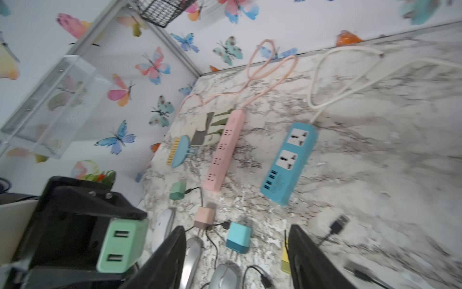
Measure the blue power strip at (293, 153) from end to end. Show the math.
Real size ≈ 15.8 cm
Opposite edges: (271, 200), (307, 124)
Size in pixels = √((307 − 271)² + (200 − 124)²) = 84 px
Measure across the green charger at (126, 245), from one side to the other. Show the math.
Real size ≈ 3.4 cm
Opposite edges: (104, 239), (142, 250)
Size in pixels = √((142 − 104)² + (250 − 239)²) = 40 px
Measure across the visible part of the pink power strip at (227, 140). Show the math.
Real size ≈ 22.5 cm
Opposite edges: (210, 190), (239, 109)
Size in pixels = √((239 − 210)² + (190 − 109)²) = 86 px
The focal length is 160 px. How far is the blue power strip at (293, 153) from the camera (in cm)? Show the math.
Distance from the camera = focal length × real size ÷ size in pixels = 160 × 15.8 ÷ 84 = 30.1 cm
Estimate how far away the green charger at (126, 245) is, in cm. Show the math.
Distance from the camera = focal length × real size ÷ size in pixels = 160 × 3.4 ÷ 40 = 13.6 cm
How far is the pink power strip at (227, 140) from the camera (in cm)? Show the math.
Distance from the camera = focal length × real size ÷ size in pixels = 160 × 22.5 ÷ 86 = 41.9 cm
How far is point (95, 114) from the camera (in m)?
0.623
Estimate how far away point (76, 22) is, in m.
0.546
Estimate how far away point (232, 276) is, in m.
0.296
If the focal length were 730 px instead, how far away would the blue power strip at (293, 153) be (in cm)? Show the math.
Distance from the camera = focal length × real size ÷ size in pixels = 730 × 15.8 ÷ 84 = 137.3 cm
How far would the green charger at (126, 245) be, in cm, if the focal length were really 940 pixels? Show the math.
Distance from the camera = focal length × real size ÷ size in pixels = 940 × 3.4 ÷ 40 = 79.9 cm
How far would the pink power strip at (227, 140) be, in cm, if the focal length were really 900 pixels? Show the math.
Distance from the camera = focal length × real size ÷ size in pixels = 900 × 22.5 ÷ 86 = 235.5 cm
